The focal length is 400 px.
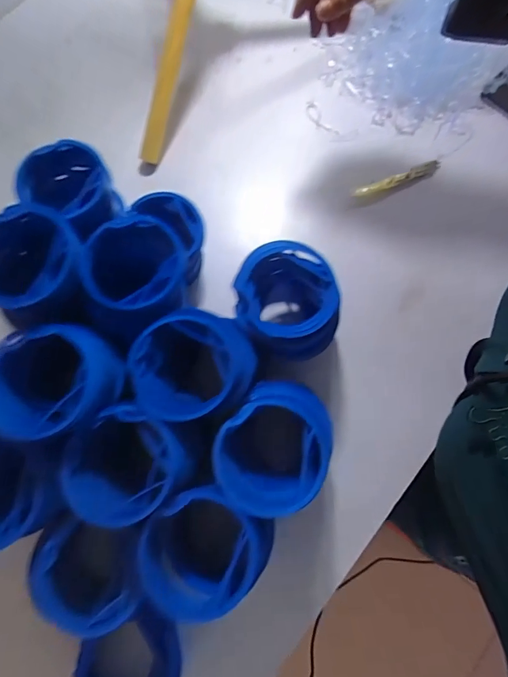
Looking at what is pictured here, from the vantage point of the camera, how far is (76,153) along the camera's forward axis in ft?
1.419

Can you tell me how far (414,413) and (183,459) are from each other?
0.274 metres

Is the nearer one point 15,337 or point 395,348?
point 15,337

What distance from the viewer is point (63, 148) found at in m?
0.423

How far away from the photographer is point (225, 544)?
387 millimetres

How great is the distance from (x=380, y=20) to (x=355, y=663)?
150.2cm

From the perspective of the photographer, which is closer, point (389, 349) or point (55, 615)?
point (55, 615)

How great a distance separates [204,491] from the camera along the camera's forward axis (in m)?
0.340

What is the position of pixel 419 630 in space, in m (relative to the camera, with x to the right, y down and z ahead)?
(0.484, 0.857, 1.177)

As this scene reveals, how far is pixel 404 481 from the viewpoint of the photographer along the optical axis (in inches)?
17.61

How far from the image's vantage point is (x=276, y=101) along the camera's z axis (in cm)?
61.5

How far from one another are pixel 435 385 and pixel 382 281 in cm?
14.2

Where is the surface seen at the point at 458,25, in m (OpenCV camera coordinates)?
(0.195, -0.298, 0.383)

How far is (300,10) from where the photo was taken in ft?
1.318

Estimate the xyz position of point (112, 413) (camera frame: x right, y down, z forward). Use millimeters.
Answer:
(-121, 64, 344)

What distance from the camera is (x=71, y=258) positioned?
345 millimetres

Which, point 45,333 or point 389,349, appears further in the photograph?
point 389,349

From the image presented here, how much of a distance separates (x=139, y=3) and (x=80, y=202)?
1.613 feet

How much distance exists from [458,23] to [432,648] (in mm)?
1443

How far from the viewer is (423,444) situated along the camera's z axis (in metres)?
0.453

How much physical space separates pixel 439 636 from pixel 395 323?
1164 mm

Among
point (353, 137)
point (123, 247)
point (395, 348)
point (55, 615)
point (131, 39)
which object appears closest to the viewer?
point (55, 615)

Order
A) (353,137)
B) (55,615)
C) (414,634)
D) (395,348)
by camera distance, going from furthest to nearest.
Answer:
(414,634), (353,137), (395,348), (55,615)
